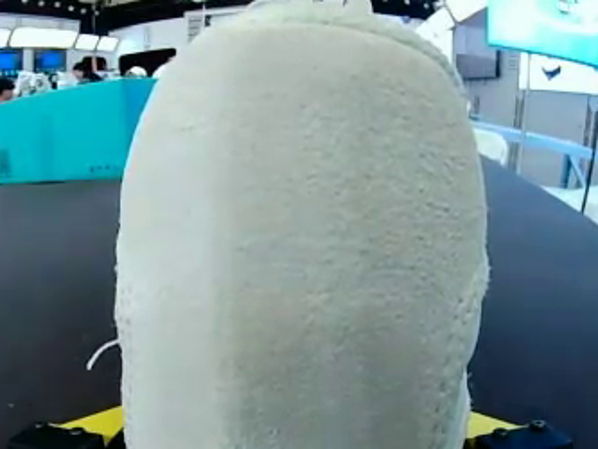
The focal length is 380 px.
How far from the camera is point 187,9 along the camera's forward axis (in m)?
6.149

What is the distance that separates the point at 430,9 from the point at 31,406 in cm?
774.7

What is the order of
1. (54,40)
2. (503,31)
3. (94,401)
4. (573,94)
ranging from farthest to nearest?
(54,40) > (573,94) > (503,31) > (94,401)

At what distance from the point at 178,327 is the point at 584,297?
0.951 ft

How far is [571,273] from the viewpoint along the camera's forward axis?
0.261 meters

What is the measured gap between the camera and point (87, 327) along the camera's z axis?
17.4 centimetres

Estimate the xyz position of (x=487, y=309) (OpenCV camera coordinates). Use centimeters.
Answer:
(11.6, 5.0, 20.8)

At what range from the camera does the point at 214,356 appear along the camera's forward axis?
0.055 metres

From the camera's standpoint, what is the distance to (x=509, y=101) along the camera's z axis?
451.6 cm

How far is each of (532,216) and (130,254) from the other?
471 mm

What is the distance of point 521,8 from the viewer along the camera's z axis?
4.135 feet

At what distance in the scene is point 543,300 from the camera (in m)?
0.218

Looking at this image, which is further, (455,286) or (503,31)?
(503,31)

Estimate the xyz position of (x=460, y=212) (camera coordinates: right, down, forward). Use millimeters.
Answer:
(26, -2, 58)

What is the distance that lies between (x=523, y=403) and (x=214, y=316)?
15.1 centimetres

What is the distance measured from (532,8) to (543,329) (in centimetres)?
170.2

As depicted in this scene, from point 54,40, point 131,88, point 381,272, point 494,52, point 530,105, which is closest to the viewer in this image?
point 381,272

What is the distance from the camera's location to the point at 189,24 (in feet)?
20.369

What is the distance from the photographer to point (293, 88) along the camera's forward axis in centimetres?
5.7

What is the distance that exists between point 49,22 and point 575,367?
8.477m

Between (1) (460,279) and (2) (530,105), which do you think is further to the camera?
(2) (530,105)

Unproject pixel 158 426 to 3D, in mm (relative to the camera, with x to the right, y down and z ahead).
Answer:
(-25, 35, 57)

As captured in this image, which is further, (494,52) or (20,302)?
(494,52)
